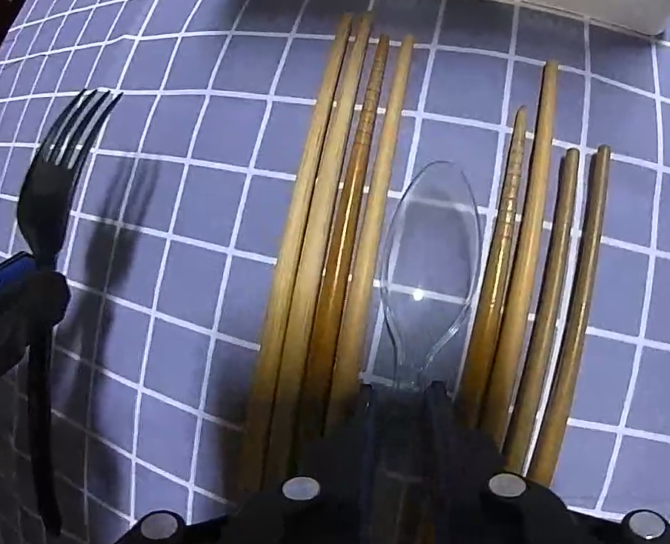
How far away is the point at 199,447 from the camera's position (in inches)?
6.14

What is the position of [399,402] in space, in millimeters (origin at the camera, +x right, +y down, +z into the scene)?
(20, 41, 139)

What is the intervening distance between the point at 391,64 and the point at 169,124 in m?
0.094

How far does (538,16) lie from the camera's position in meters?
0.144

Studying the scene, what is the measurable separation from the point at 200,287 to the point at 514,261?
10.9 centimetres

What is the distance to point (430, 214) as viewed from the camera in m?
0.146

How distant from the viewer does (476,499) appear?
0.073m

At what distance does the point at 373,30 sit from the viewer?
160 millimetres

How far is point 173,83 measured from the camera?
0.180 meters

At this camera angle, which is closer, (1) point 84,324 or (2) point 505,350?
(2) point 505,350

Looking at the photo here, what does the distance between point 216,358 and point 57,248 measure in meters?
0.068

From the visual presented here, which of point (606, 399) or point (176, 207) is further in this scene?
point (176, 207)

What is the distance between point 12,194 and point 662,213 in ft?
0.979

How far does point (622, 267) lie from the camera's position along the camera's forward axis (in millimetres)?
128

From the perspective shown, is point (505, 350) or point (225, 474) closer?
point (505, 350)

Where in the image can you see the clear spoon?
(432, 253)

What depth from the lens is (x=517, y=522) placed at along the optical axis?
0.065 meters

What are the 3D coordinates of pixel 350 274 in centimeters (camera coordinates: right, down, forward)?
(0.5, 0.1, 14.9)
